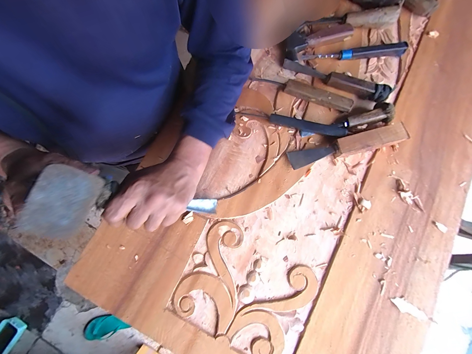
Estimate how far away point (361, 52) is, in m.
0.439
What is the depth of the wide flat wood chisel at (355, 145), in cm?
39.2
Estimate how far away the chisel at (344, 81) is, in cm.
42.6
